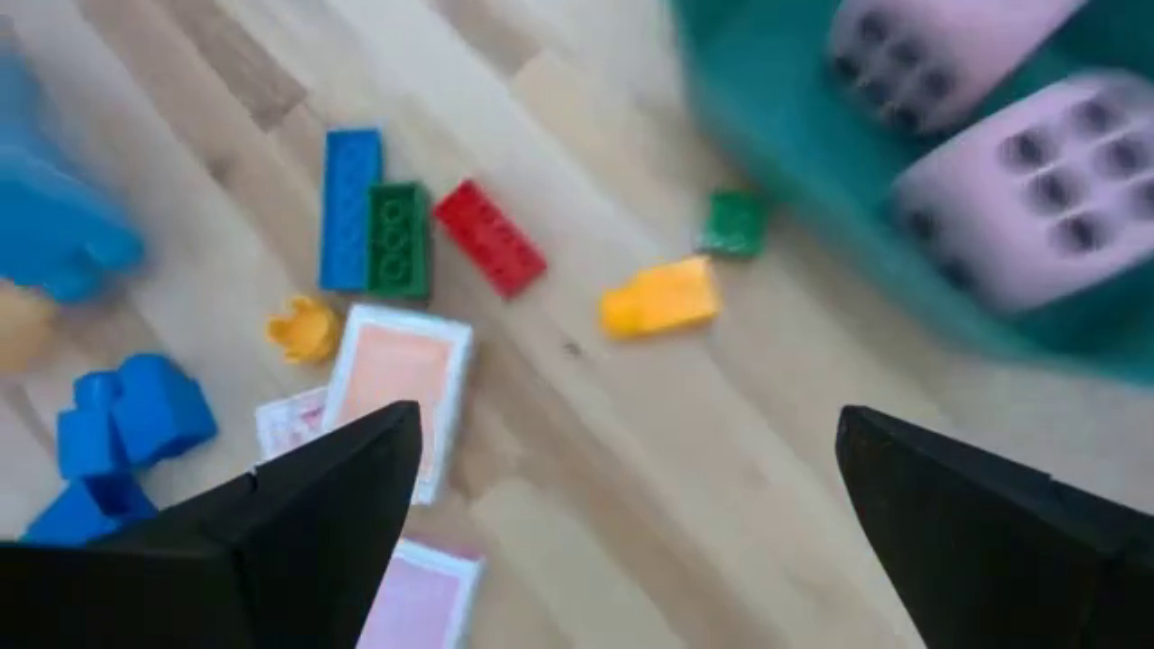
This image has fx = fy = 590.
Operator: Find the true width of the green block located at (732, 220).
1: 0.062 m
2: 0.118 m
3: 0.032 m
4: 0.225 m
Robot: 3
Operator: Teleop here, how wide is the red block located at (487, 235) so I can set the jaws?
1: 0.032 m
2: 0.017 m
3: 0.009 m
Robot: 1
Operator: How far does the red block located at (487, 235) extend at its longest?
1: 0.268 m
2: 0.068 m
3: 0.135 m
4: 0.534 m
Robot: 2
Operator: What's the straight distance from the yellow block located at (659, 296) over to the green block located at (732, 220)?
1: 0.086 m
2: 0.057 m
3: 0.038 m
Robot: 2
